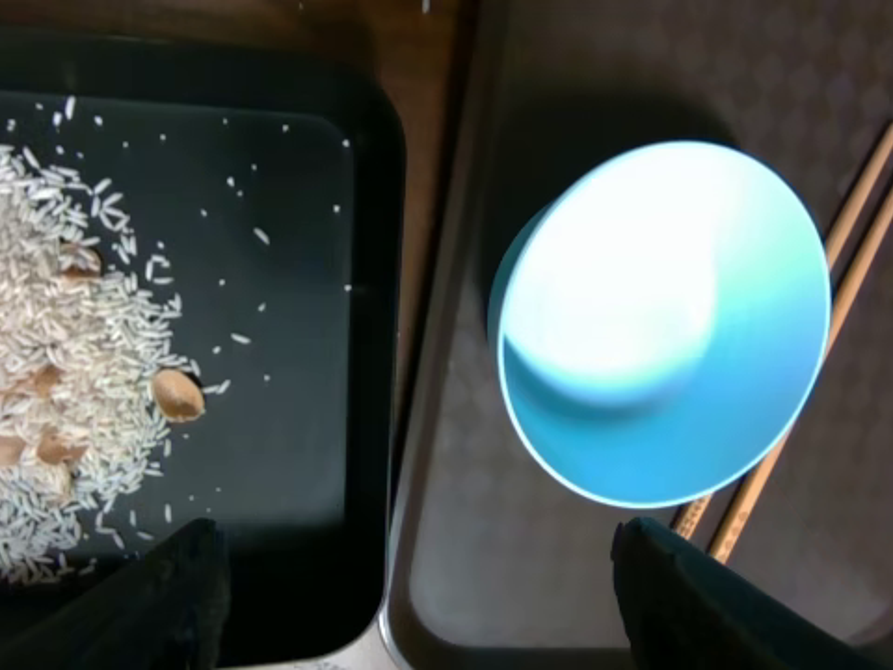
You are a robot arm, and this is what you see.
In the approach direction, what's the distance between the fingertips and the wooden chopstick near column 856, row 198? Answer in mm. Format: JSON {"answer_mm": 181}
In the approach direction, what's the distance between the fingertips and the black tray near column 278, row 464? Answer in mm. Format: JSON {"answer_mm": 108}
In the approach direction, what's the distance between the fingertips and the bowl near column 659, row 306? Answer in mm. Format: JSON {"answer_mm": 149}
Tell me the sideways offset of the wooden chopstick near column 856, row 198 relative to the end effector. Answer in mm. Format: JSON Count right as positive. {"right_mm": 185}
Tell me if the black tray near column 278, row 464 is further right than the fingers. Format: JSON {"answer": false}
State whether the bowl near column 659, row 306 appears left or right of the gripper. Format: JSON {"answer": "right"}
